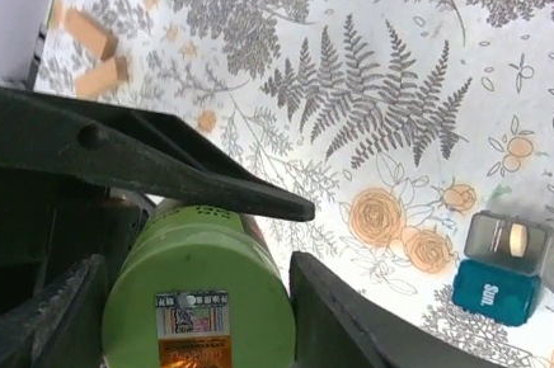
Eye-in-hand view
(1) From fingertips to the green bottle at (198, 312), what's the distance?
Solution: 19mm
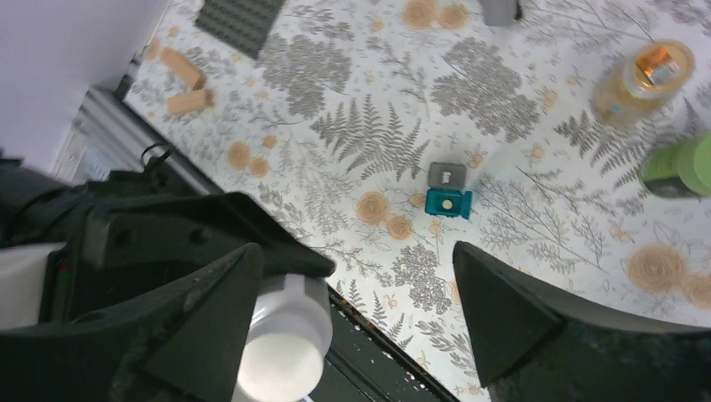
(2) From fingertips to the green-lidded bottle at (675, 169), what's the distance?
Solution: 275mm
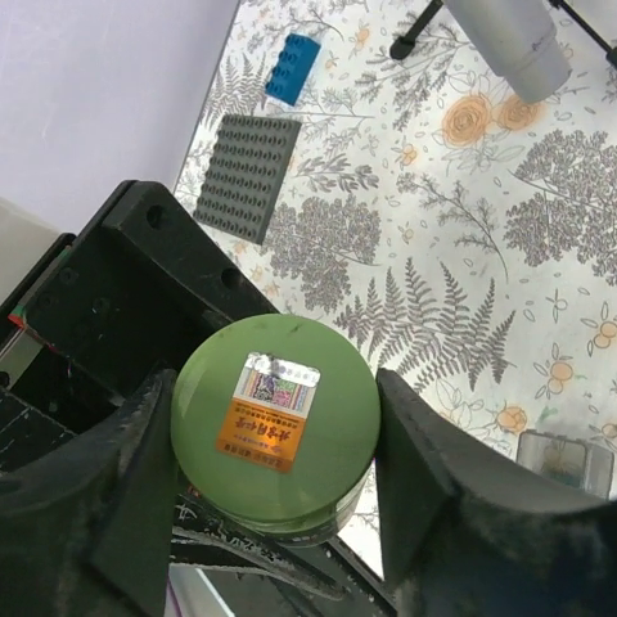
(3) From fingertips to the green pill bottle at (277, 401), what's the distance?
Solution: 23mm
